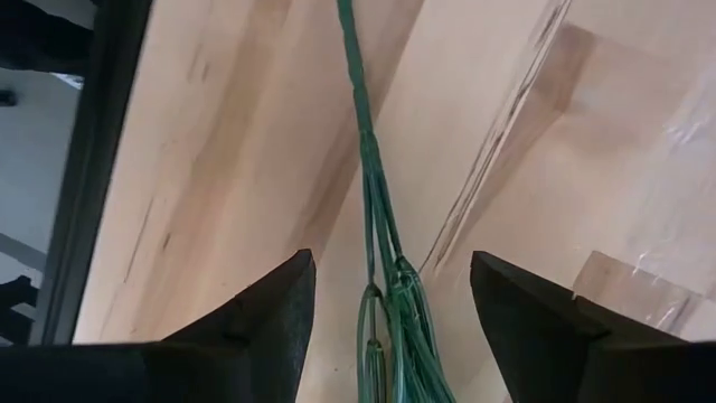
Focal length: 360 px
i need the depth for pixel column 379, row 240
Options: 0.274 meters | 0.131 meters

0.131 meters

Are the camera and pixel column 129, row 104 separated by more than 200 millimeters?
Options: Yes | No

No

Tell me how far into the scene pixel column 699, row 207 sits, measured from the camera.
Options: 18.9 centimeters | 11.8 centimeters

11.8 centimeters

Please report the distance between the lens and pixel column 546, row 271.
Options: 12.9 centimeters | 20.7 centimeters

12.9 centimeters

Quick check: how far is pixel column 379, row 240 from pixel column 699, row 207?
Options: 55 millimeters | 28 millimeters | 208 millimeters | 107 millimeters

107 millimeters

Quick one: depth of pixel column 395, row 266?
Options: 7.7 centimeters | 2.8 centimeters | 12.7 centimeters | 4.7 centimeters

12.7 centimeters

